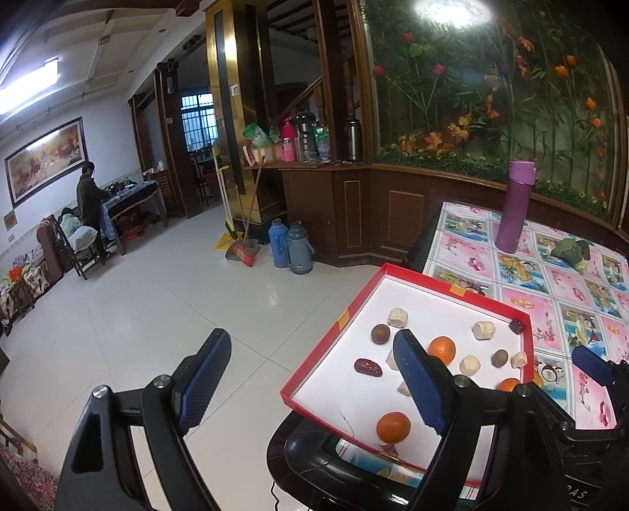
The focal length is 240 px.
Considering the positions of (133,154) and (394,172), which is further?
(133,154)

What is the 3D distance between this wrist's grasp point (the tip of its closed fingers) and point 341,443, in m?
0.156

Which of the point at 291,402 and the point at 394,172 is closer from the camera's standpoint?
the point at 291,402

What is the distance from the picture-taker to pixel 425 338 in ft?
0.920

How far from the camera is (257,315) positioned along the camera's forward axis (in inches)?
58.10

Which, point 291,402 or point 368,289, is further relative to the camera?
point 368,289

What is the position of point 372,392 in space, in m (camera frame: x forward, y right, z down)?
(0.229, 0.064, 0.135)

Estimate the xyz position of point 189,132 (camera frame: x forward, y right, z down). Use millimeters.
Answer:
(4139, -2633, -2856)

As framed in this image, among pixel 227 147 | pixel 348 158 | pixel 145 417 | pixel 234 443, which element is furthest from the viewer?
pixel 227 147

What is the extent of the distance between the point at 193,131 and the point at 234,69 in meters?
3.663

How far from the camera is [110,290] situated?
73.02 inches

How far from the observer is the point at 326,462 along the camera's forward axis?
0.174 metres

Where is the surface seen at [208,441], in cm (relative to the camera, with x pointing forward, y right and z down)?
(79.7, -45.9, 77.8)

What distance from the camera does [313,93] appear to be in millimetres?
1578

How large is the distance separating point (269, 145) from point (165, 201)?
257.3 cm

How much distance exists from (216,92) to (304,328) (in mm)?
2118

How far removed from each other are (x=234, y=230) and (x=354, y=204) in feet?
4.146

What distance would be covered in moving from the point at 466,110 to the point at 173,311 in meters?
2.332

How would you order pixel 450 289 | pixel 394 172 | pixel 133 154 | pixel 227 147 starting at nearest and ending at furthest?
pixel 450 289
pixel 394 172
pixel 227 147
pixel 133 154

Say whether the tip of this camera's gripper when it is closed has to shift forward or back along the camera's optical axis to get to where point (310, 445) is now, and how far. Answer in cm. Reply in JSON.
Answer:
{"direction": "forward", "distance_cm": 6.0}

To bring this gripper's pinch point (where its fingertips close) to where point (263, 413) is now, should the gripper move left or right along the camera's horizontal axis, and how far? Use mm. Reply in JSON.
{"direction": "left", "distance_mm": 218}

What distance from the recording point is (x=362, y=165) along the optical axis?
145.5 cm

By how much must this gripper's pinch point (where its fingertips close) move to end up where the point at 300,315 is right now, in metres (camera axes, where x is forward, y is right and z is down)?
(1.315, -0.068, 0.261)

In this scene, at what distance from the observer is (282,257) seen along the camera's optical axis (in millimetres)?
1821

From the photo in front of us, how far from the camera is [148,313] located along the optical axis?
155.7 centimetres

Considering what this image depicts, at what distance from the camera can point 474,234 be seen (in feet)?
1.707

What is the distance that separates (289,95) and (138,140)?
308.0cm
